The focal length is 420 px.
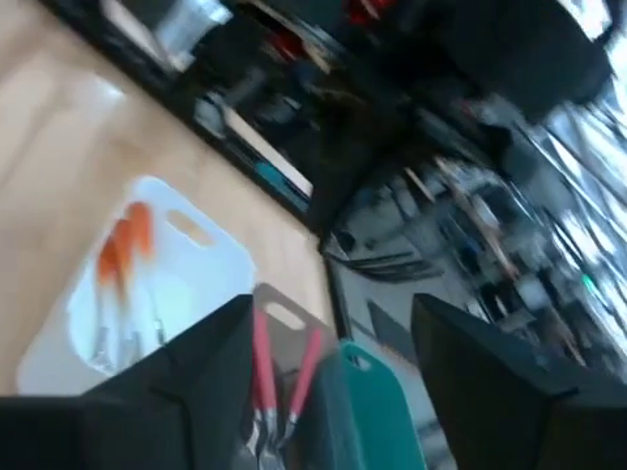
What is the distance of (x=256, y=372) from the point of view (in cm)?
41.0

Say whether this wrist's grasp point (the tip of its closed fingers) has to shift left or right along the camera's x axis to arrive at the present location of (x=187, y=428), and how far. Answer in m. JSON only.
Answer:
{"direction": "left", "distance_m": 0.022}

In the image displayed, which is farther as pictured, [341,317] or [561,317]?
[561,317]

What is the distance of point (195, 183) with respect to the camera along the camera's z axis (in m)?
0.57

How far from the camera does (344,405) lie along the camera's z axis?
1.428 ft

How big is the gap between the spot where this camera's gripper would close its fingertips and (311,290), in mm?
578

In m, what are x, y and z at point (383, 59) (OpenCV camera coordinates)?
(0.031, -0.078, 0.191)

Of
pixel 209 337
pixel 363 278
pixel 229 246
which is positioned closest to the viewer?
pixel 209 337

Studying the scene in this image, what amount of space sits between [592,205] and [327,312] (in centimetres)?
418.0

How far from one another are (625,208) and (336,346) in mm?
4397

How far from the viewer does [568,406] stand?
57 millimetres

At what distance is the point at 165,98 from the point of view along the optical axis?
1.976 feet

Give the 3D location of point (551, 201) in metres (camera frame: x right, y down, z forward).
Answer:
(2.256, -0.316, 4.128)

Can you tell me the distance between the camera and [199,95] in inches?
24.27

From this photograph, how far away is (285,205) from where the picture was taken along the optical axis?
0.77 metres

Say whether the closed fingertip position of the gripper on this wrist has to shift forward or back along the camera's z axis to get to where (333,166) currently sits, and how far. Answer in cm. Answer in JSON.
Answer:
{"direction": "forward", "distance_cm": 10.4}

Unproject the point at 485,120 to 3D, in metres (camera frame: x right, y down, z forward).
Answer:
(0.089, -0.060, 0.225)

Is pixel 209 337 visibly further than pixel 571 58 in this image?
No

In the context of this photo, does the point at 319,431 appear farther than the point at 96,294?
Yes

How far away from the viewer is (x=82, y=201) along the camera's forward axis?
38.9 centimetres

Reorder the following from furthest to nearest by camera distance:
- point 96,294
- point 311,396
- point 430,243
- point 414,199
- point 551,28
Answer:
1. point 430,243
2. point 414,199
3. point 311,396
4. point 96,294
5. point 551,28

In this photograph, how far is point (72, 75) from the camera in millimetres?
475

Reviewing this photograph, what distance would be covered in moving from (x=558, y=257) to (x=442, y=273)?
1056 millimetres

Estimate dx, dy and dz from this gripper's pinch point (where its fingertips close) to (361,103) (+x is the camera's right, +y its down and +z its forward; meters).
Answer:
(0.017, -0.080, 0.088)

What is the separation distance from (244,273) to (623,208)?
450.3 centimetres

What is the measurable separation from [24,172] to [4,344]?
0.517 ft
